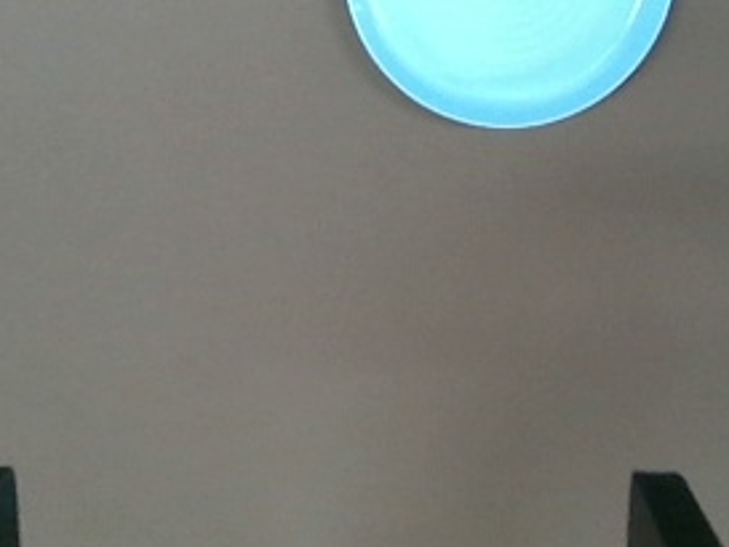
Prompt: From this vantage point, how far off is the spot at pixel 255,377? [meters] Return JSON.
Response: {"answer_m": 0.675}

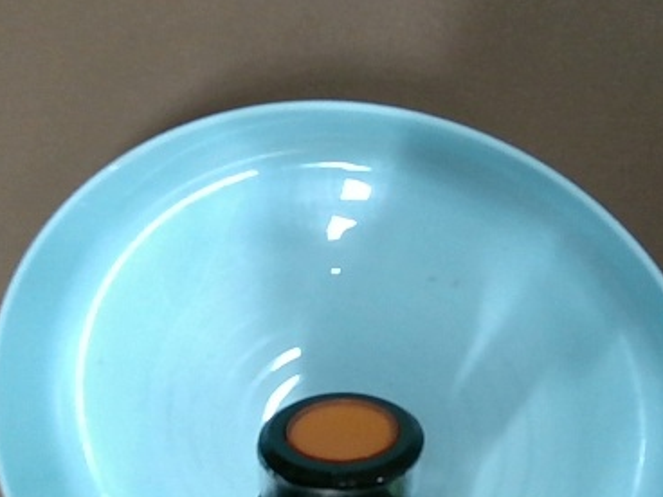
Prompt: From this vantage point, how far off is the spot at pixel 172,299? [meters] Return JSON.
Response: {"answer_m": 0.180}

